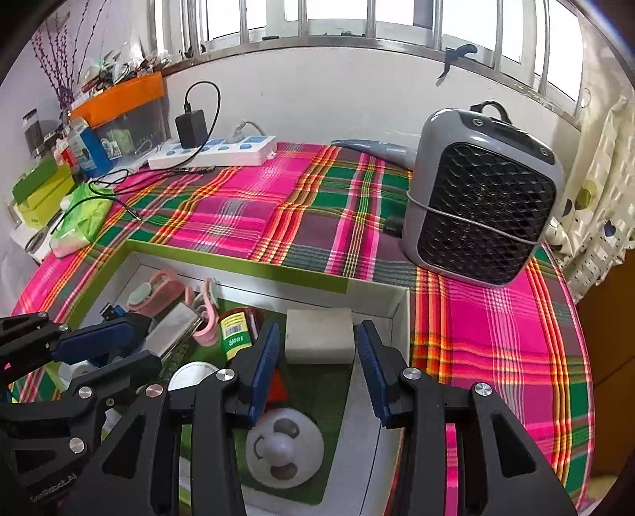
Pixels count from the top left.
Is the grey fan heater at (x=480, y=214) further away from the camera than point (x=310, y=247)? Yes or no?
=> No
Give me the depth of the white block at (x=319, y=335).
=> 13.3 centimeters
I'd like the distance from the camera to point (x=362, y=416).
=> 11.8 centimeters
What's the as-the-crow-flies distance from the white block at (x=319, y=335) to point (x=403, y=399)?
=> 6.9 centimeters
